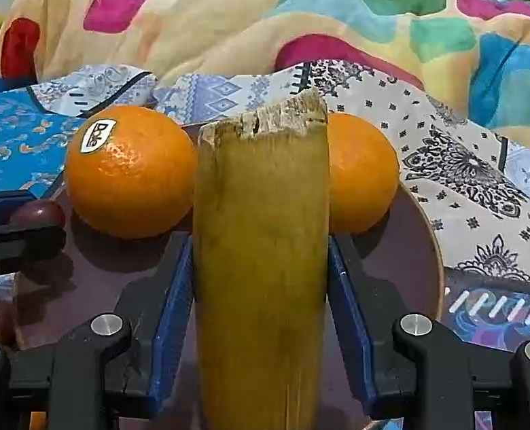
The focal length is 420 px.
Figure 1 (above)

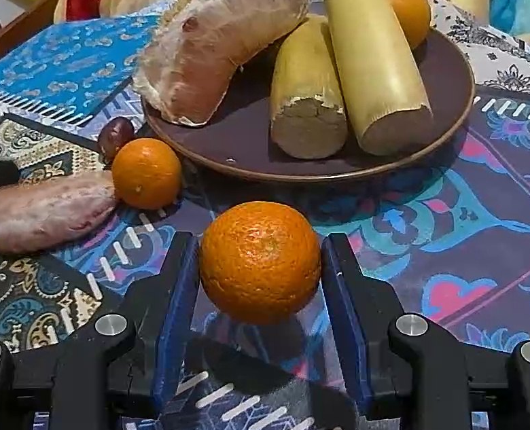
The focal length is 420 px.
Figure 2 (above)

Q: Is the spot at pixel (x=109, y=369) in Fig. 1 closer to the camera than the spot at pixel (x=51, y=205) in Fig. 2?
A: Yes.
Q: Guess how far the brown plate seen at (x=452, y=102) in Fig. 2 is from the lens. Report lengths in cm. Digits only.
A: 19.7
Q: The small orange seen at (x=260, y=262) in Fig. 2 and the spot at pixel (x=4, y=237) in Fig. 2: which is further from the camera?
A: spot at pixel (x=4, y=237) in Fig. 2
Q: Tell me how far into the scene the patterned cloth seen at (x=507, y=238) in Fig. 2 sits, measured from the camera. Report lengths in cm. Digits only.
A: 16.4
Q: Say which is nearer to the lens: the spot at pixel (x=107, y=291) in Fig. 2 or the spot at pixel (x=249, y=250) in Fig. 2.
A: spot at pixel (x=249, y=250) in Fig. 2
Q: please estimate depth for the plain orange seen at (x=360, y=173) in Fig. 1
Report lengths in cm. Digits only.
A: 17.6
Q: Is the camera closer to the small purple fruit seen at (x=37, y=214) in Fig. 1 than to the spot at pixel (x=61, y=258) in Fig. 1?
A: Yes.
